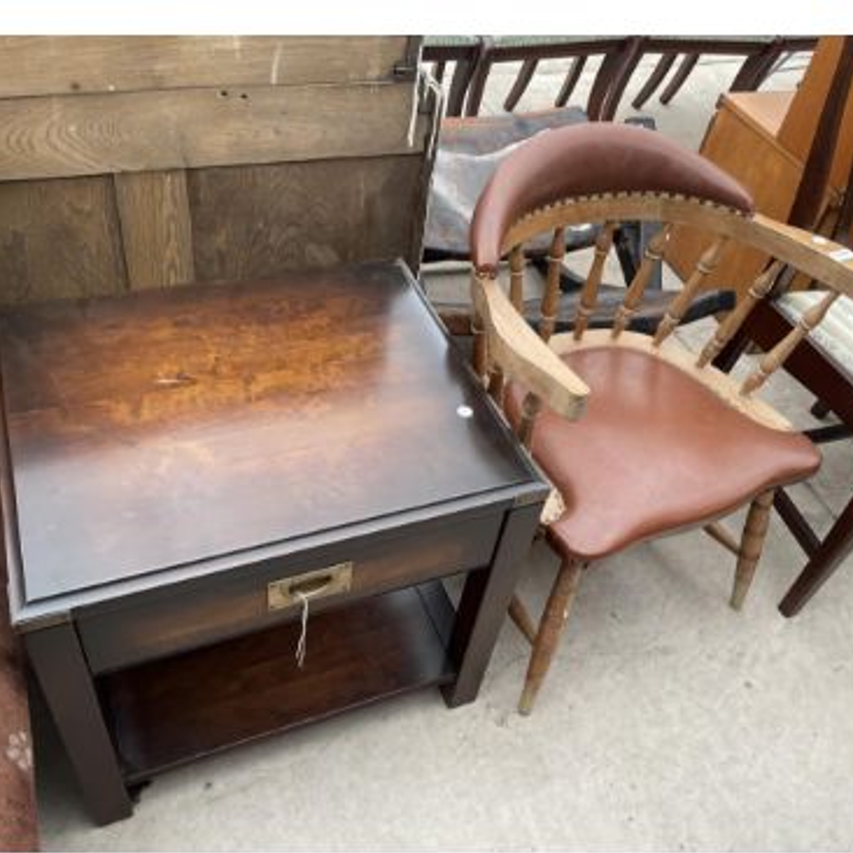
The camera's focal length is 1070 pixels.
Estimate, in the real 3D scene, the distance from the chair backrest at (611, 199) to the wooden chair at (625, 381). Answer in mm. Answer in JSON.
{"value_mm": 255}

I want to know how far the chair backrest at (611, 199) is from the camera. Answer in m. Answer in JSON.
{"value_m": 1.452}

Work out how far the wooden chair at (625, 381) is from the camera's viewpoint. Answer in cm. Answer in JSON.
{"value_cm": 152.1}

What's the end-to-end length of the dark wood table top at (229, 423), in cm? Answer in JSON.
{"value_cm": 53.4}

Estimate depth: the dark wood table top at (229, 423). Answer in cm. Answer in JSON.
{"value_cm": 118.4}

